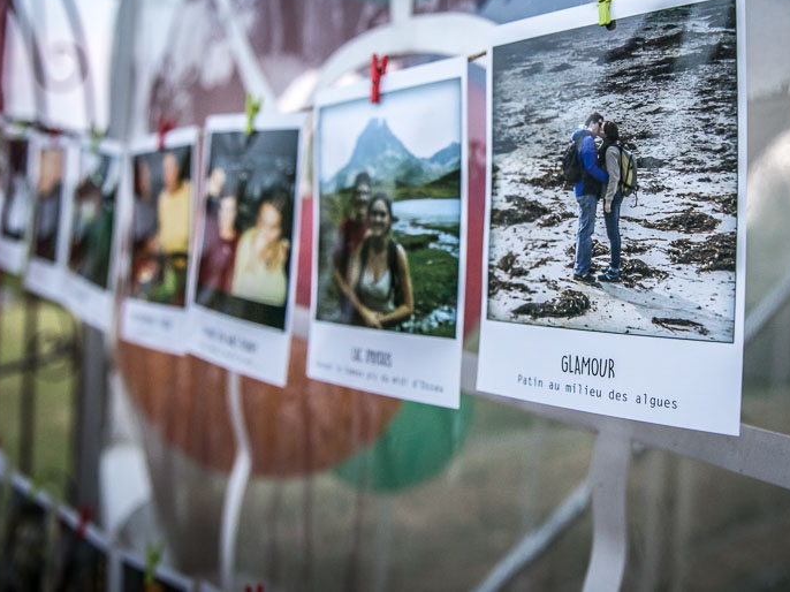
Operator: How wide is the photo of embracing couple near (617, 174), for grasping purposes (mm)? Answer in a sentence.
Robot: The span of the photo of embracing couple near (617, 174) from edge to edge is 118 mm.
Operator: How long is the dark photo of people near (249, 225) physically (mm)? Answer in a sentence.
Robot: The overall length of the dark photo of people near (249, 225) works out to 103 mm.
Operator: Checking: how far is the white photo border near (628, 353) from the dark photo of people near (249, 225) (mm)? Answer in a sentence.
Robot: Going straight from the white photo border near (628, 353) to the dark photo of people near (249, 225) covers 238 mm.
